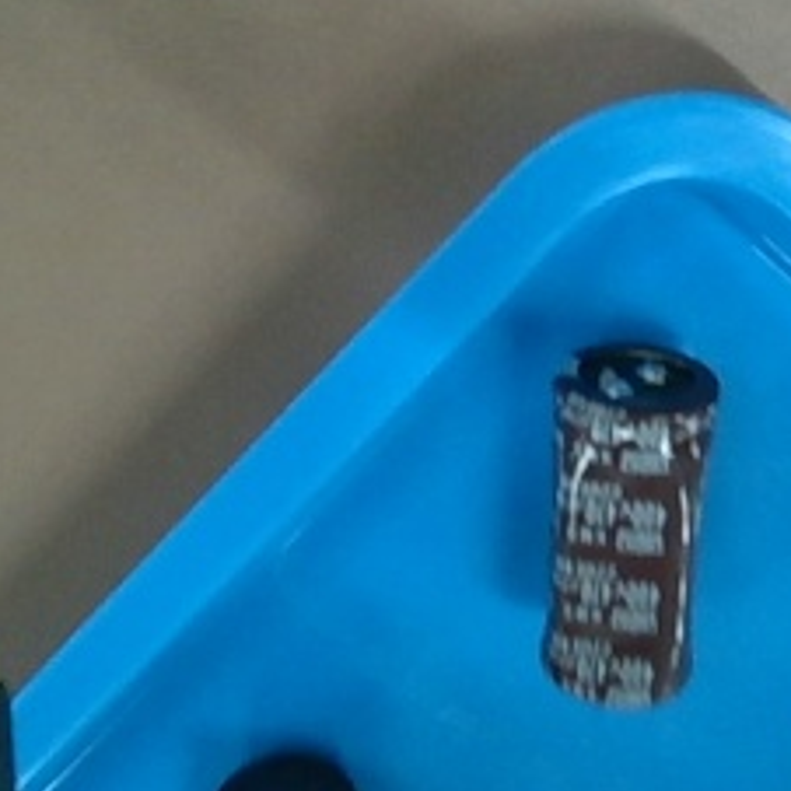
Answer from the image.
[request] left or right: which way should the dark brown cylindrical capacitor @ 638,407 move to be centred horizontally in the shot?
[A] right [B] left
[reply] B
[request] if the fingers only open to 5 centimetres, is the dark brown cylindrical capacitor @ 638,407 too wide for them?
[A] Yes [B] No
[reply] B
